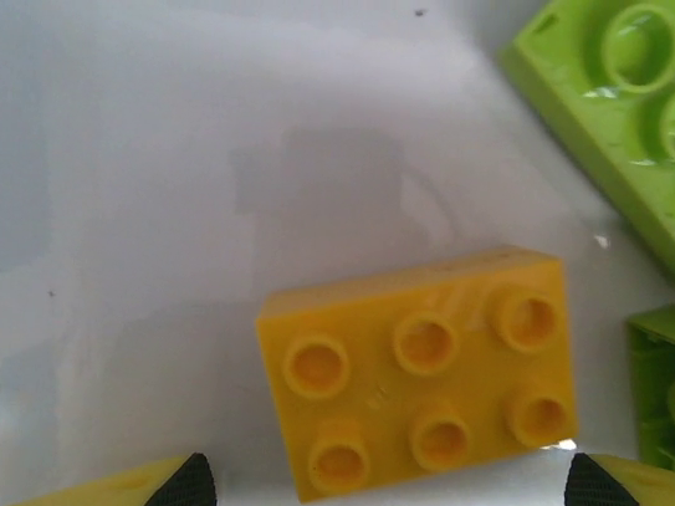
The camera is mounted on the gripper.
In a left-right mirrored copy of the photo, which side of the green brick at 658,90 is the yellow lego at 409,373 on, right or left?
Answer:
Right.
If the green brick at 658,90 stays put and the yellow lego at 409,373 is nudged sideways toward it, is the yellow lego at 409,373 nudged left or right?
Answer:
Right.
